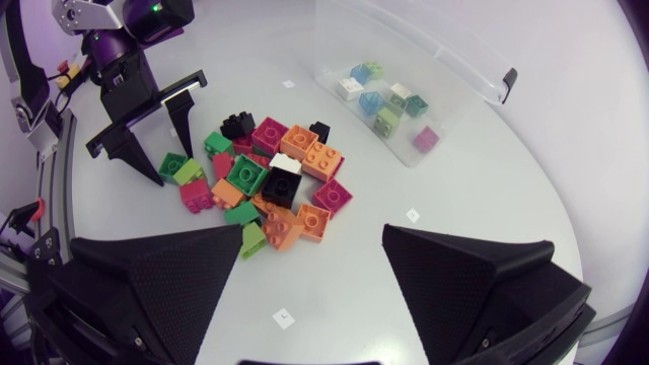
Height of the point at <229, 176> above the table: 37 millimeters
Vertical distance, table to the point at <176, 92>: 86 millimeters
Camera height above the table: 241 millimeters
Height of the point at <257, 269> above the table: 0 millimeters
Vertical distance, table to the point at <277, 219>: 35 millimeters
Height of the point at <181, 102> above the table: 81 millimeters
